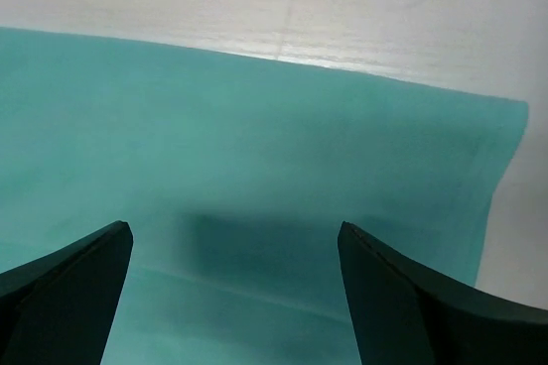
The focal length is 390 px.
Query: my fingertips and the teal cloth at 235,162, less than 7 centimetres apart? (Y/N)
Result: Y
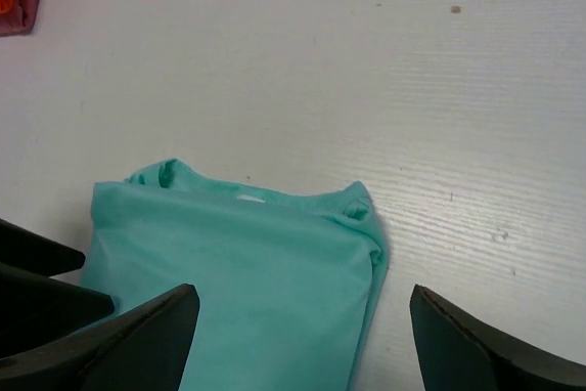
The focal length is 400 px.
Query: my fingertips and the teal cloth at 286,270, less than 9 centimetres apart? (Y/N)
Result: N
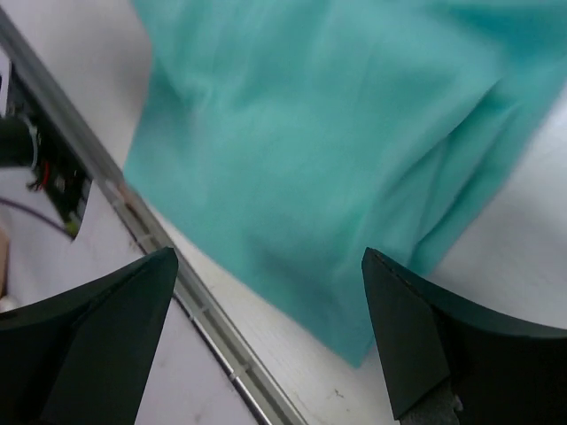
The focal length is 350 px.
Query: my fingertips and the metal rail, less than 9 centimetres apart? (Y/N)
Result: N
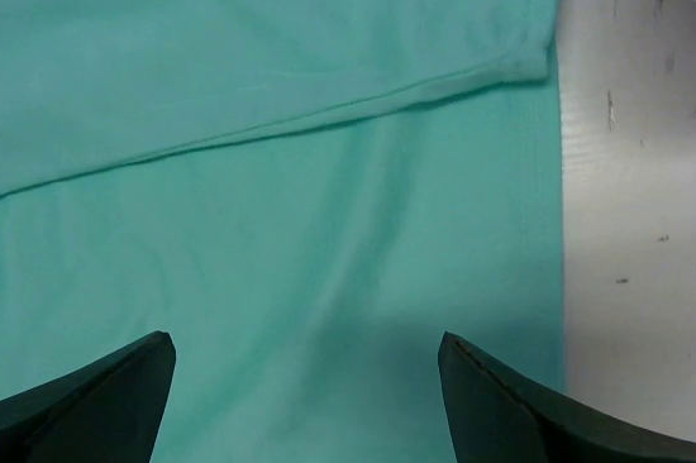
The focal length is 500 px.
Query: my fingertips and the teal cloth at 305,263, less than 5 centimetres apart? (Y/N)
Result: N
